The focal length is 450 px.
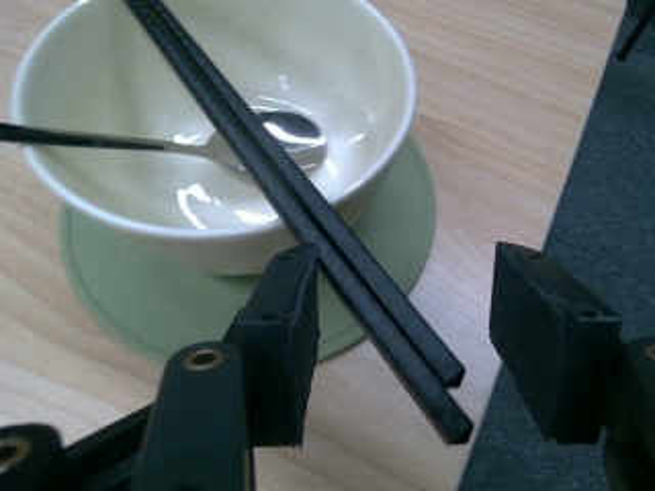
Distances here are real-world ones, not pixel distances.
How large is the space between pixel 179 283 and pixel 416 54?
0.183 meters

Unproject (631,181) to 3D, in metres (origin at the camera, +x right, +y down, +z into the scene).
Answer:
(0.758, -0.161, 1.041)

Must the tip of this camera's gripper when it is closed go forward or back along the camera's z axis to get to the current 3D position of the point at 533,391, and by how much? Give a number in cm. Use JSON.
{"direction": "back", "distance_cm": 3.4}

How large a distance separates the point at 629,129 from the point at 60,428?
136.6 cm

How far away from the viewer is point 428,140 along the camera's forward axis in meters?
0.223

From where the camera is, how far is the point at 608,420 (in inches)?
2.61

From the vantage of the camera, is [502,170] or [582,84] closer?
[502,170]

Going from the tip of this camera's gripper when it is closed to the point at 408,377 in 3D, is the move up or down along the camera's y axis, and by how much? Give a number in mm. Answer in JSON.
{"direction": "down", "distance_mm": 19}

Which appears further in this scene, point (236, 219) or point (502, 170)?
point (502, 170)

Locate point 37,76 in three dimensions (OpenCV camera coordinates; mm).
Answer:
(-88, -52, 144)

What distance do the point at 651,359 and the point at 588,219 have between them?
109.1 cm

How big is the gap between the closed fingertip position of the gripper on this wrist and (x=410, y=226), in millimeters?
87

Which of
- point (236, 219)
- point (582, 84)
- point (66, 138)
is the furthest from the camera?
point (582, 84)

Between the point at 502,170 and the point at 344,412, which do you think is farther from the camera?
the point at 502,170

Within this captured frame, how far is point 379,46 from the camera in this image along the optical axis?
15.8cm

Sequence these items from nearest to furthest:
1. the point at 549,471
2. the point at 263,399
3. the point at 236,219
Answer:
the point at 263,399
the point at 236,219
the point at 549,471

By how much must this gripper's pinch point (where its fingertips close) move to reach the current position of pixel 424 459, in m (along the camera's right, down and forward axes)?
(0.015, 0.069, 0.043)

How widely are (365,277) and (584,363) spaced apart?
4.4 centimetres

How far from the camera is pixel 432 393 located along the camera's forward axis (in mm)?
82

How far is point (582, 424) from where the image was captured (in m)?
0.069

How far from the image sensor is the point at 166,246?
12.5 cm

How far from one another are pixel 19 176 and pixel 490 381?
220 millimetres

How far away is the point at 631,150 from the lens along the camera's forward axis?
1.086m

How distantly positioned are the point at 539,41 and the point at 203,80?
0.734 ft

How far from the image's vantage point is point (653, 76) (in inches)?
47.83

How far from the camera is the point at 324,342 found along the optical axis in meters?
0.170

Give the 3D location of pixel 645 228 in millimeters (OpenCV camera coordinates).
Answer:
(750, -41, 980)
